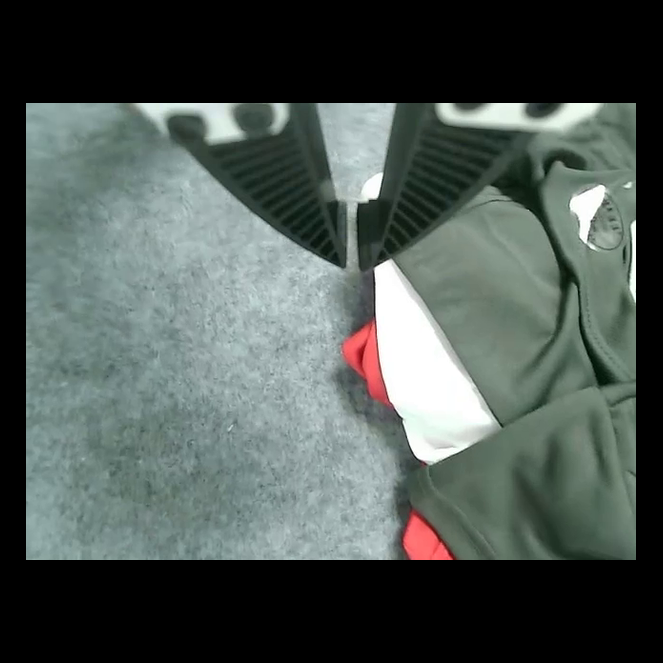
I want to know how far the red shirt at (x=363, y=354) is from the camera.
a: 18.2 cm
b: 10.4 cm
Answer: a
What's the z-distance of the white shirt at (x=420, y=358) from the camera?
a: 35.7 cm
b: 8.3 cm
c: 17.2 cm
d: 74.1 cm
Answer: c
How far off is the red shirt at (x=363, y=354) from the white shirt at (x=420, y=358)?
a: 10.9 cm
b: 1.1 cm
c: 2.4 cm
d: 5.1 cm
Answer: c
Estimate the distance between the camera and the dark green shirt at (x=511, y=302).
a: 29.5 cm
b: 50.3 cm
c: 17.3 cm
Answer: c
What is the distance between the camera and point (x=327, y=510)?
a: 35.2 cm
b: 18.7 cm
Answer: b
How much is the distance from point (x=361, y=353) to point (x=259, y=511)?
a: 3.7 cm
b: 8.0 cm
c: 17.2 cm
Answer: b
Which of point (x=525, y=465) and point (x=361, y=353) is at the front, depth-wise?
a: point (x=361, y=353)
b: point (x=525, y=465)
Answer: b
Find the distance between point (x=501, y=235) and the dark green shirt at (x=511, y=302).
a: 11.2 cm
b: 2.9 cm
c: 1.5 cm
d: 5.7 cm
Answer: b
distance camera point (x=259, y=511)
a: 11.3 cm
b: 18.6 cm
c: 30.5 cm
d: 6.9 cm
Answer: b
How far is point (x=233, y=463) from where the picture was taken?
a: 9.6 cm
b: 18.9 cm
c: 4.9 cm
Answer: b
